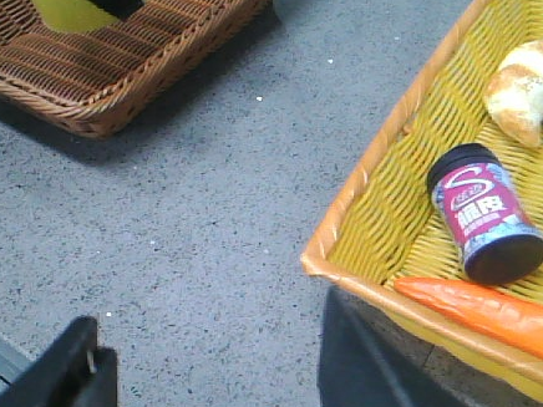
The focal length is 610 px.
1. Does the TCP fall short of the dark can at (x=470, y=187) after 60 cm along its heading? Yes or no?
no
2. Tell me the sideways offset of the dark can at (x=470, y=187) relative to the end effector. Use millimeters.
About 158 mm to the right, I think.
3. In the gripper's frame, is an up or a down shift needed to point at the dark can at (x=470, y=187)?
To aim directly at the dark can at (x=470, y=187), the end effector must shift, in its own frame, down.
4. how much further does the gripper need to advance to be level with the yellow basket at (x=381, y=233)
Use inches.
9.7 in or so.
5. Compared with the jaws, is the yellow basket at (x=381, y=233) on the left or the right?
Confirmed: right.
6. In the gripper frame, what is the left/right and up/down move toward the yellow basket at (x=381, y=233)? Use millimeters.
The gripper should go 106 mm to the right and 88 mm down.
